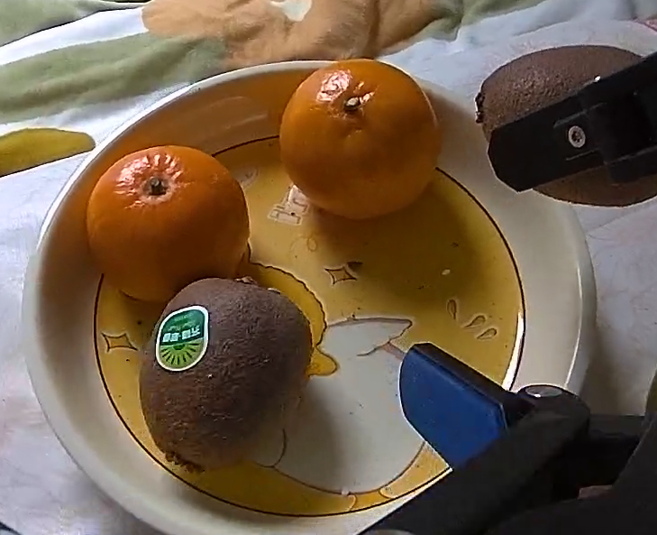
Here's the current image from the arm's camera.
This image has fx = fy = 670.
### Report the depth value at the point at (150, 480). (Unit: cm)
19.8cm.

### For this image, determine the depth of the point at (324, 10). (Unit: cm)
60.8cm.

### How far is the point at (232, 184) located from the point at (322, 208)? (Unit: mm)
40mm.

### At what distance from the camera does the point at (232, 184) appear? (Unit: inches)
9.3in.

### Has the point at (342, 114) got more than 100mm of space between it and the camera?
Yes.

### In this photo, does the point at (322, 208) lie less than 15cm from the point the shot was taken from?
No.

